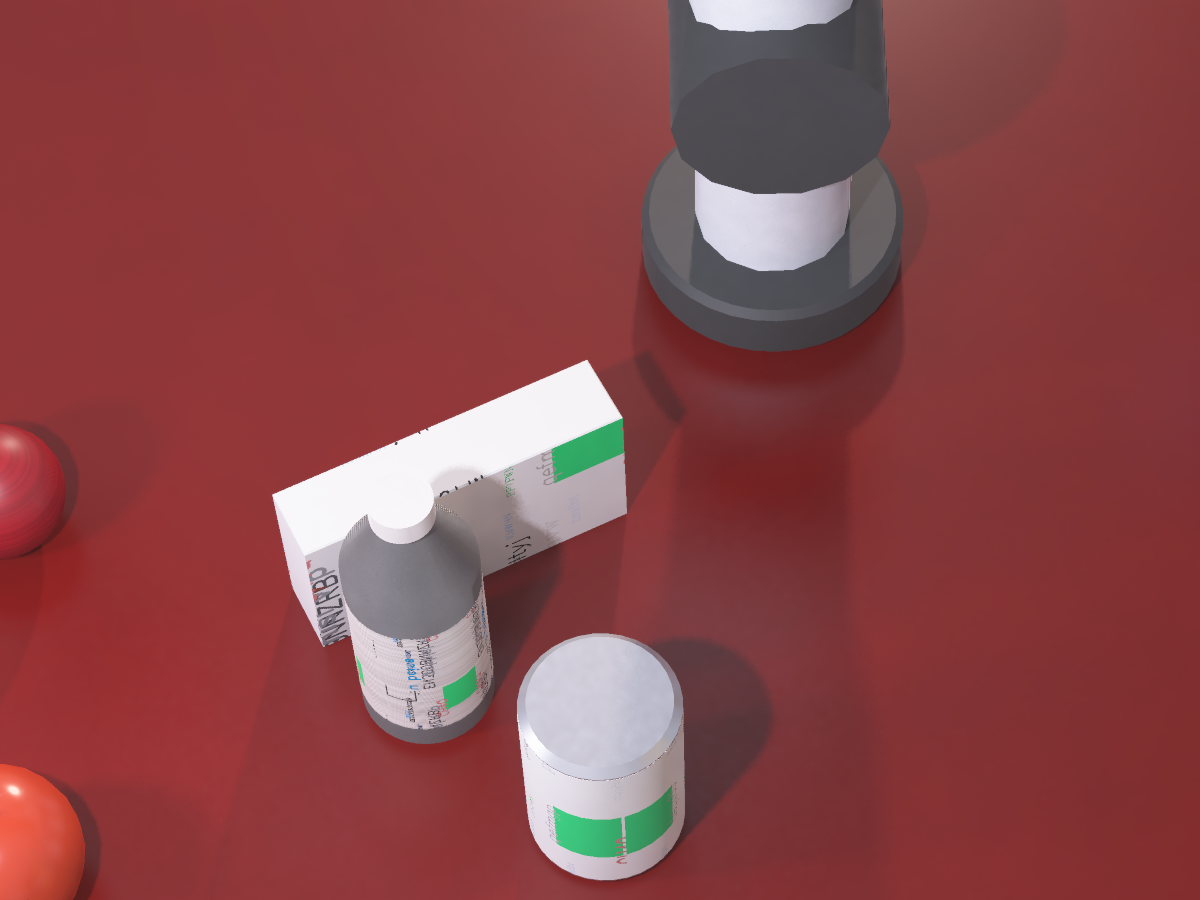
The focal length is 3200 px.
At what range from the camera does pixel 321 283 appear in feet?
5.529

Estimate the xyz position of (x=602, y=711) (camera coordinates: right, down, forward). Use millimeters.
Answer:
(1, 116, 1416)

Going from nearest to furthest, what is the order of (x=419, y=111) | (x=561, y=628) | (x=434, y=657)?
(x=434, y=657) < (x=561, y=628) < (x=419, y=111)

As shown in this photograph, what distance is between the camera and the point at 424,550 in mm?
1422

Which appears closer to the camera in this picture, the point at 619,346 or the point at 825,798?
the point at 825,798

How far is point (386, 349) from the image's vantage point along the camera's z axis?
1661 mm

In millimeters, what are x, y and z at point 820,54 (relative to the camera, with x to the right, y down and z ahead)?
(102, -182, 1475)

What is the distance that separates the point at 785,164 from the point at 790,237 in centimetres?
8.3

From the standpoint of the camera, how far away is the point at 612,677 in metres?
1.425

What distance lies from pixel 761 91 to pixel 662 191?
0.185 metres

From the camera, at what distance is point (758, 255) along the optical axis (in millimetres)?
1627

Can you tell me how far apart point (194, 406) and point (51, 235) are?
0.459 feet

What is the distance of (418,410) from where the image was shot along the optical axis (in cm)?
163.9

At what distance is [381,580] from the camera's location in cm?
142.9

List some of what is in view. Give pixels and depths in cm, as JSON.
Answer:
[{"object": "can", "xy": [603, 755], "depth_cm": 140.4}]

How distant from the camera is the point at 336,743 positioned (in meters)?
1.535

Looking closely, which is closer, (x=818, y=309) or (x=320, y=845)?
(x=320, y=845)

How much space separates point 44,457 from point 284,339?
0.521ft
